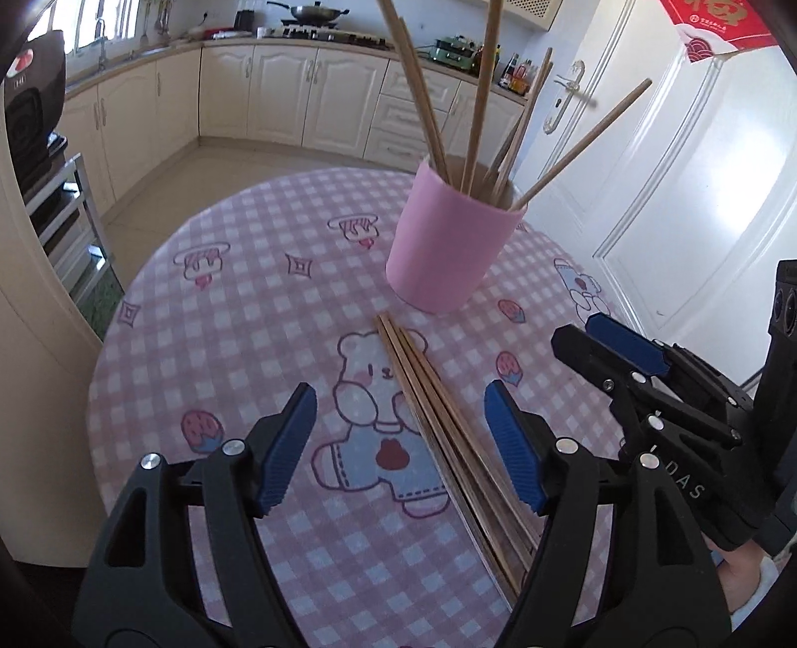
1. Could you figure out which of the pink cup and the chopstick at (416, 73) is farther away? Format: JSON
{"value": "pink cup"}
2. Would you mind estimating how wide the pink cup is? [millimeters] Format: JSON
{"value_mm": 76}
